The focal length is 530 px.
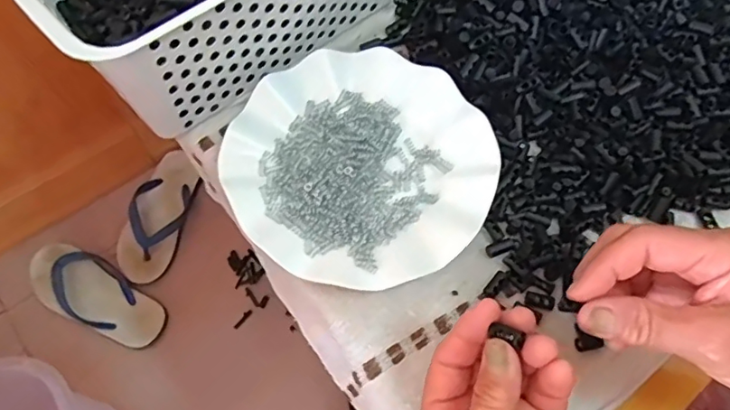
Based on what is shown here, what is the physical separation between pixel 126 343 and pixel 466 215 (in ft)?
2.120

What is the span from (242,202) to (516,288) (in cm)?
19.2

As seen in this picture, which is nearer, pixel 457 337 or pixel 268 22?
pixel 457 337

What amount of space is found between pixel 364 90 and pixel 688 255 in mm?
244

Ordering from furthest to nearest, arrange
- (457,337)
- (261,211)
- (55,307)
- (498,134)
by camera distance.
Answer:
1. (55,307)
2. (498,134)
3. (261,211)
4. (457,337)

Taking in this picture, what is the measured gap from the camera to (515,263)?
360 millimetres

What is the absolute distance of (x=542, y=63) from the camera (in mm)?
409

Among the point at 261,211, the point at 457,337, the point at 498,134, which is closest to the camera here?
the point at 457,337

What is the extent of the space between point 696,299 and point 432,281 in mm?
154

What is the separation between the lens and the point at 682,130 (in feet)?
1.292

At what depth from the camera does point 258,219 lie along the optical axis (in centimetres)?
34.9

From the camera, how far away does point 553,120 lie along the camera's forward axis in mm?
397

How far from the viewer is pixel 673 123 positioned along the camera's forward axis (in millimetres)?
395

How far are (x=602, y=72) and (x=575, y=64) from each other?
21 millimetres

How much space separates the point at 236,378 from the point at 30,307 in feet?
1.098

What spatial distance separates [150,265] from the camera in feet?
2.754

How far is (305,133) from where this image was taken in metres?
0.388

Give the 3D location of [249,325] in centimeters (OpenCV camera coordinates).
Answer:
(-18.6, 19.5, 85.1)

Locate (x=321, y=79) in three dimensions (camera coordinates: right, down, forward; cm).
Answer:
(-3.4, -9.6, 40.4)

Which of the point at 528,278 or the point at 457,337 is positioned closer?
the point at 457,337

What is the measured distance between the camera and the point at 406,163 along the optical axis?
38.8 cm

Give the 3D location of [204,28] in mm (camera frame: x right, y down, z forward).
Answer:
(-97, -107, 320)

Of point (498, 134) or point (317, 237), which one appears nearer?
point (317, 237)
